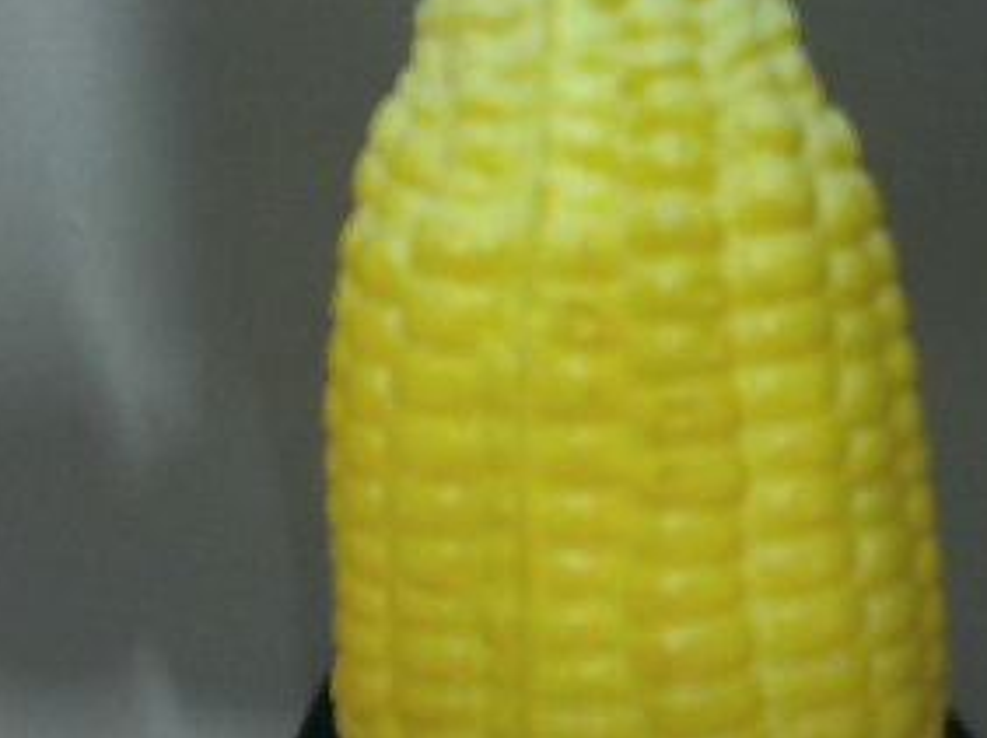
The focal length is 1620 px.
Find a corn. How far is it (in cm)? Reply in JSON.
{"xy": [635, 515], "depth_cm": 9.6}
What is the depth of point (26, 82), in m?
0.14
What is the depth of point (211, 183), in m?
0.14
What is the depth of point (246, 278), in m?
0.15
